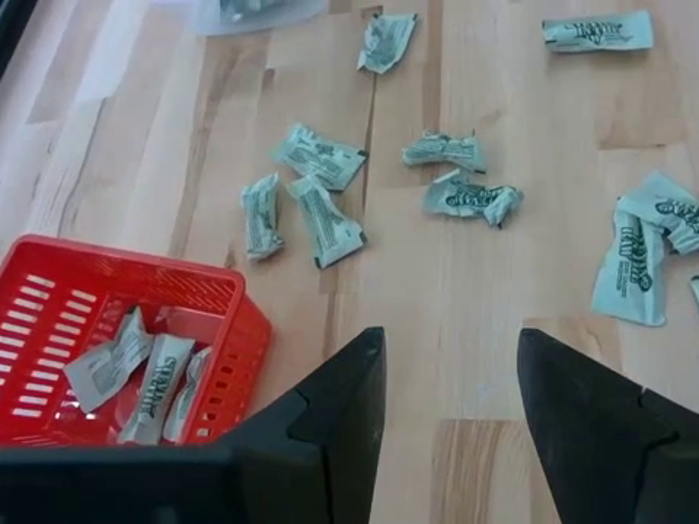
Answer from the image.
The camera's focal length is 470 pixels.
gripper tip distance to the red basket at (x=88, y=350): 27cm.
